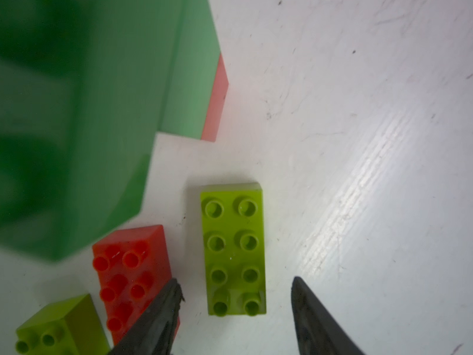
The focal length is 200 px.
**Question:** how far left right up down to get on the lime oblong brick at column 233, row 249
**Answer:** 0.2 centimetres left and 1.2 centimetres up

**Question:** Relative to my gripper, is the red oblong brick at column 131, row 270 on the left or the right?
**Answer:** Left

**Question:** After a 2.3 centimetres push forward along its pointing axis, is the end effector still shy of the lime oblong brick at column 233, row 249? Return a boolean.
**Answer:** False

